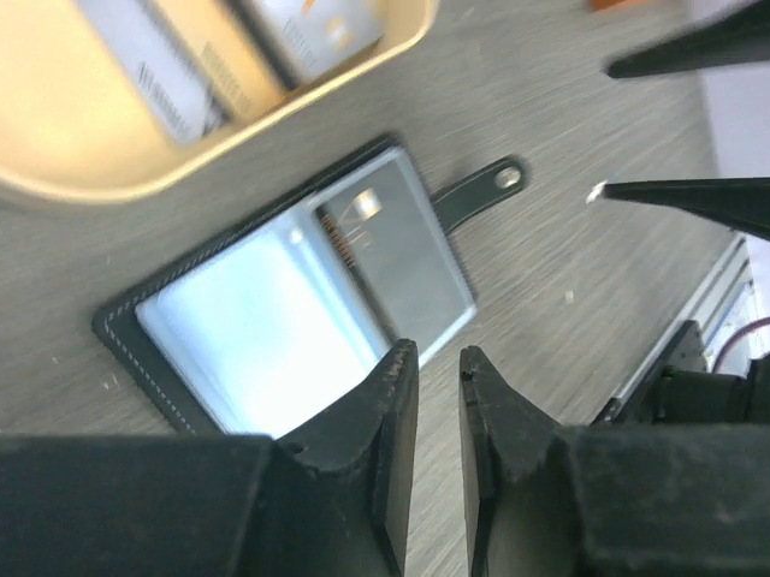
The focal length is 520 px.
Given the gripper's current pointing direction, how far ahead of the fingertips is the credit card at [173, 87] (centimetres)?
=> 8.9
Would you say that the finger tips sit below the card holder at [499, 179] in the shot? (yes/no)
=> yes
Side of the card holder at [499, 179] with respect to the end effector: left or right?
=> right
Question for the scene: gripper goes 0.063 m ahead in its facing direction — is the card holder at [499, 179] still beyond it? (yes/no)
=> yes
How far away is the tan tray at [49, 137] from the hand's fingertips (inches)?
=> 5.3
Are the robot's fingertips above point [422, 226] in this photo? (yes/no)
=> no
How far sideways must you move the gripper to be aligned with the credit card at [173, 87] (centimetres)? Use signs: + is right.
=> -9.3
